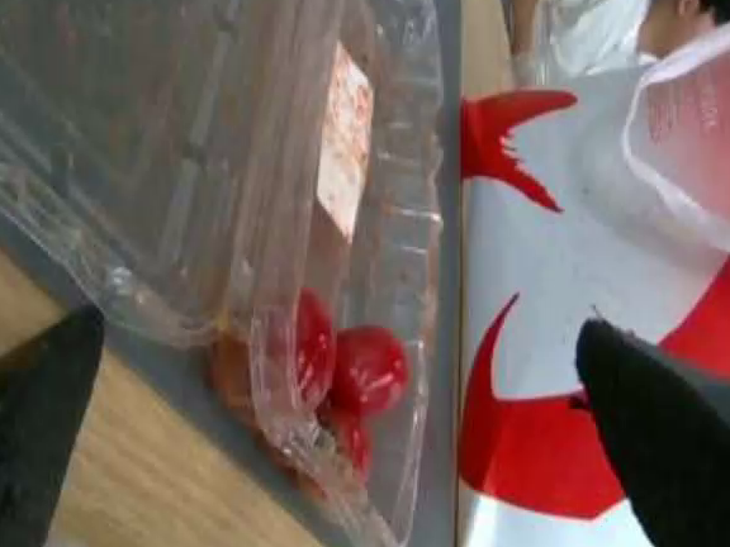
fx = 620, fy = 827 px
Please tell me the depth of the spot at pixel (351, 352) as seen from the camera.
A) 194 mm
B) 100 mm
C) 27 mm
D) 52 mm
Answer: A) 194 mm
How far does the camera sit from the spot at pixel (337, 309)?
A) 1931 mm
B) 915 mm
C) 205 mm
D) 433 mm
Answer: C) 205 mm
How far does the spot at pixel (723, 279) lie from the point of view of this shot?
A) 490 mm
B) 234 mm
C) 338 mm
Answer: C) 338 mm
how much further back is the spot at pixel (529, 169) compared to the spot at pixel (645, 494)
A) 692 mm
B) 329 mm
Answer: B) 329 mm
